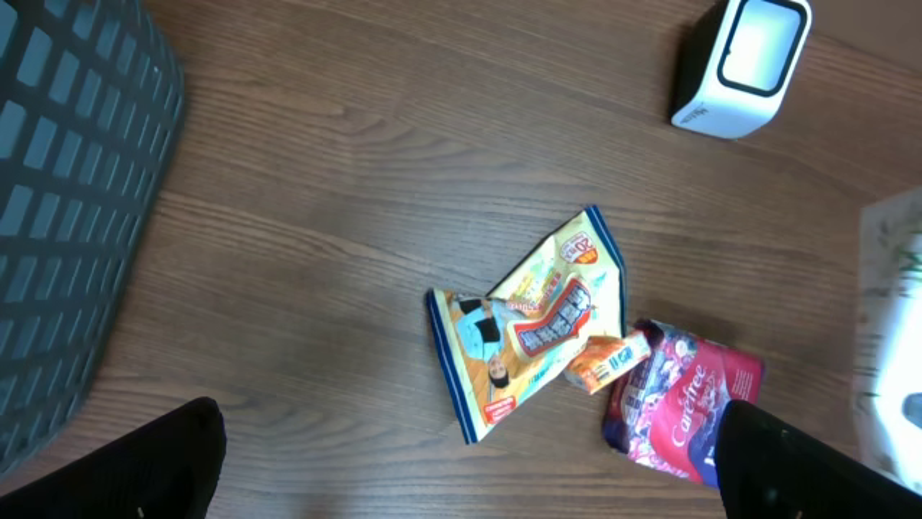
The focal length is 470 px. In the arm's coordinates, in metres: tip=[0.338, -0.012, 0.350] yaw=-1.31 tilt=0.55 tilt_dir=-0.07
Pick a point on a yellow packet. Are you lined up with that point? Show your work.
Yellow packet: pixel (513, 333)
Where the gripper would land: (388, 316)
Gap right in the picture ≈ 0.109 m
Gap up in the picture ≈ -0.013 m
Picture right, in the arm's axes = (cos(yaw), sin(yaw)) = (cos(-1.31), sin(-1.31)) = (0.258, -0.966)
Picture up, in the arm's axes = (-sin(yaw), cos(yaw)) = (0.966, 0.258)
Move = gap right × picture right + gap up × picture up = 0.109 × (0.258, -0.966) + (-0.013) × (0.966, 0.258) = (0.016, -0.109) m
Goal = tip + move = (0.338, -0.012) + (0.016, -0.109) = (0.354, -0.121) m
Length of the move = √(0.016² + (-0.109)²) = 0.110 m
Lined up (within 0.02 m)? 0.110 ≥ 0.02, so no
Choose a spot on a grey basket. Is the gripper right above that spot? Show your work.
Grey basket: pixel (91, 71)
Where the gripper would land: (388, 316)
Gap right in the picture ≈ -0.182 m
Gap up in the picture ≈ 0.152 m
Picture right, in the arm's axes = (cos(yaw), sin(yaw)) = (cos(-1.31), sin(-1.31)) = (0.258, -0.966)
Picture up, in the arm's axes = (-sin(yaw), cos(yaw)) = (0.966, 0.258)
Move = gap right × picture right + gap up × picture up = -0.182 × (0.258, -0.966) + 0.152 × (0.966, 0.258) = (0.100, 0.215) m
Goal = tip + move = (0.338, -0.012) + (0.100, 0.215) = (0.438, 0.203) m
Length of the move = √(0.100² + 0.215²) = 0.237 m
Lined up (within 0.02 m)? 0.237 ≥ 0.02, so no
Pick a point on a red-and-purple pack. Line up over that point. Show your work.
Red-and-purple pack: pixel (696, 375)
Where the gripper would land: (388, 316)
Gap right in the picture ≈ 0.286 m
Gap up in the picture ≈ -0.053 m
Picture right, in the arm's axes = (cos(yaw), sin(yaw)) = (cos(-1.31), sin(-1.31)) = (0.258, -0.966)
Picture up, in the arm's axes = (-sin(yaw), cos(yaw)) = (0.966, 0.258)
Move = gap right × picture right + gap up × picture up = 0.286 × (0.258, -0.966) + (-0.053) × (0.966, 0.258) = (0.023, -0.290) m
Goal = tip + move = (0.338, -0.012) + (0.023, -0.290) = (0.361, -0.302) m
Length of the move = √(0.023² + (-0.290)²) = 0.291 m
Lined up before moving (within 0.02 m)? 0.291 ≥ 0.02, so no
